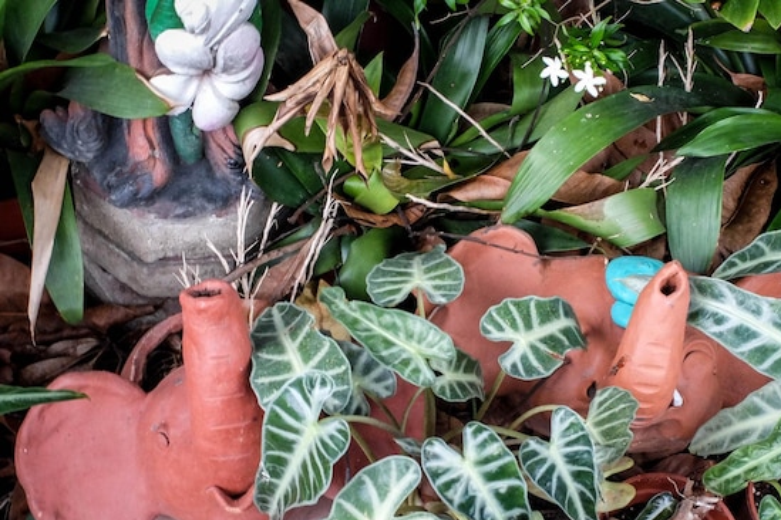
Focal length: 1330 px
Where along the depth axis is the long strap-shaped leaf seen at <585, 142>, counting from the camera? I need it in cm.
Approximately 98.2 centimetres.

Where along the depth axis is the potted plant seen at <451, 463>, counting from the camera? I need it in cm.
Approximately 85.5 centimetres.

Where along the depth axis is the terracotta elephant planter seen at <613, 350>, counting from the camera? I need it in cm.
Approximately 95.6 centimetres.

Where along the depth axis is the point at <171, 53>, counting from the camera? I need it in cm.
Approximately 87.1 centimetres.

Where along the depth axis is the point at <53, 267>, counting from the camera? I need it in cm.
Approximately 99.3 centimetres.

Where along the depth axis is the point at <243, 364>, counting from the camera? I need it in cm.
Approximately 85.0 centimetres.

